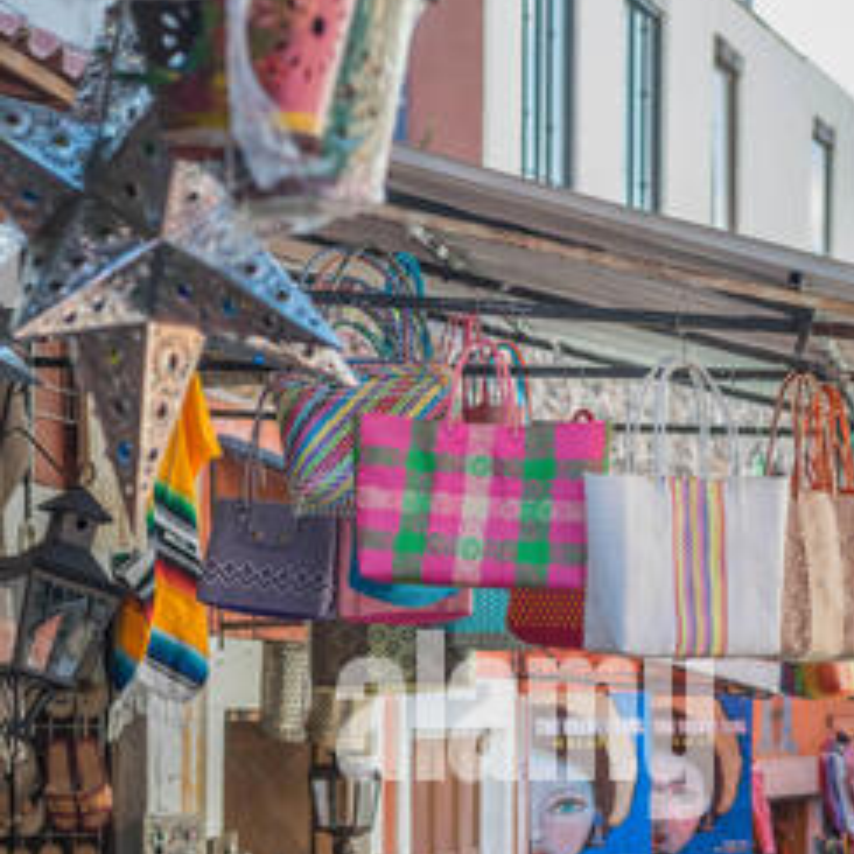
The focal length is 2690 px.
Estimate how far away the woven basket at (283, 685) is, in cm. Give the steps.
Edges: (288, 639), (288, 743)
Actual span ≈ 38.8 cm
Span in pixels = 743 - 639 = 104 px
Distance from the camera = focal length × actual span / span in pixels = 2690 × 38.8 / 104 = 1003.6 cm
